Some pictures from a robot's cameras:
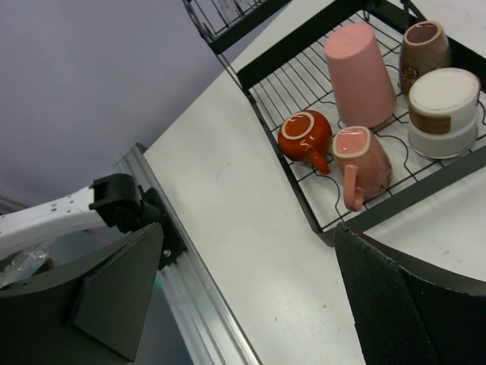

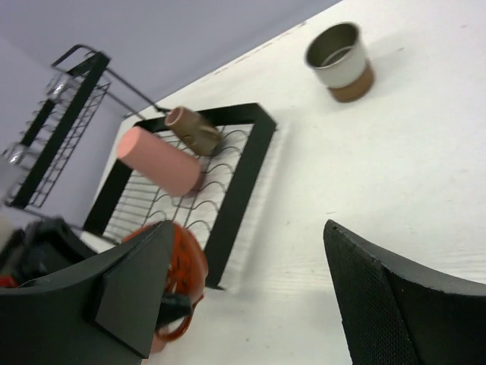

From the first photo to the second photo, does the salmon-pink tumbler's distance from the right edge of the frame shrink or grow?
grow

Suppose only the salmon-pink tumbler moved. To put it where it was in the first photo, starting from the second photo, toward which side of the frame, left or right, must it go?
right

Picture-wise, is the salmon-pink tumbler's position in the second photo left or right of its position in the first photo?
left

